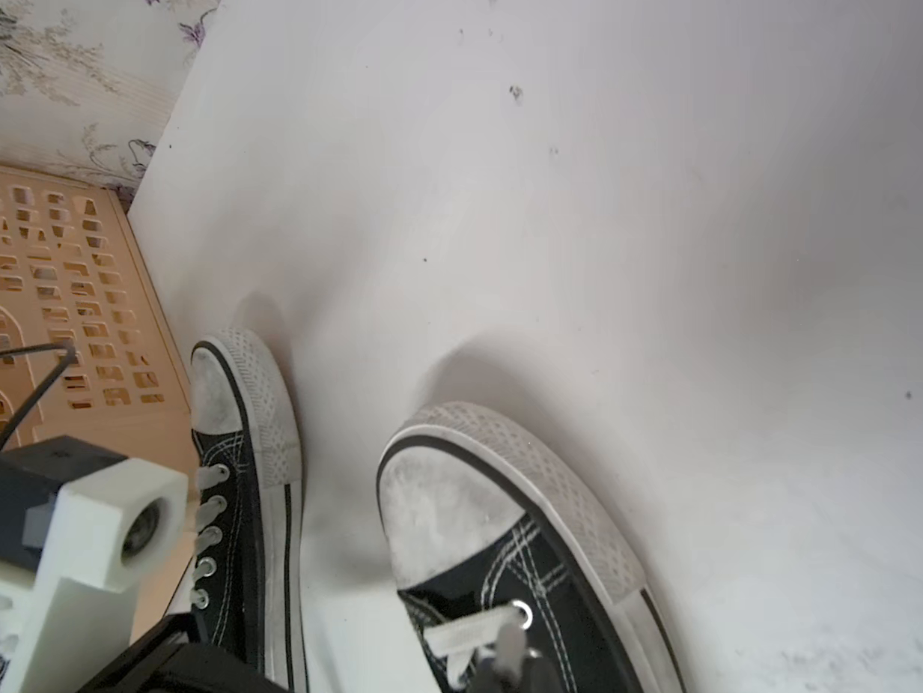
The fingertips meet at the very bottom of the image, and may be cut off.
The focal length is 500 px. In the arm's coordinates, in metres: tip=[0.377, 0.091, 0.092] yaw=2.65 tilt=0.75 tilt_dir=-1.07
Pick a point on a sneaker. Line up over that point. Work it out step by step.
Sneaker: pixel (502, 536)
Spot straight below the gripper: (670, 548)
Gap right in the image ≈ -0.043 m
Gap up in the image ≈ 0.004 m
Image right, in the arm's axes = (cos(yaw), sin(yaw)) = (cos(2.65), sin(2.65)) = (-0.882, 0.472)
Image up, in the arm's axes = (-sin(yaw), cos(yaw)) = (-0.472, -0.882)
Move = gap right × image right + gap up × image up = -0.043 × (-0.882, 0.472) + 0.004 × (-0.472, -0.882) = (0.036, -0.024) m
New position = tip + move = (0.377, 0.091) + (0.036, -0.024) = (0.413, 0.067) m
Distance to move = √(0.036² + (-0.024)²) = 0.043 m
Lined up before moving (within 0.02 m)? 0.043 ≥ 0.02, so no
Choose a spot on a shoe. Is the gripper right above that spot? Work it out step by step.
Shoe: pixel (242, 416)
Spot straight below the gripper: (670, 548)
Gap right in the image ≈ -0.225 m
Gap up in the image ≈ 0.026 m
Image right, in the arm's axes = (cos(yaw), sin(yaw)) = (cos(2.65), sin(2.65)) = (-0.882, 0.472)
Image up, in the arm's axes = (-sin(yaw), cos(yaw)) = (-0.472, -0.882)
Move = gap right × image right + gap up × image up = -0.225 × (-0.882, 0.472) + 0.026 × (-0.472, -0.882) = (0.186, -0.129) m
New position = tip + move = (0.377, 0.091) + (0.186, -0.129) = (0.563, -0.038) m
Distance to move = √(0.186² + (-0.129)²) = 0.226 m
Lined up (within 0.02 m)? 0.226 ≥ 0.02, so no
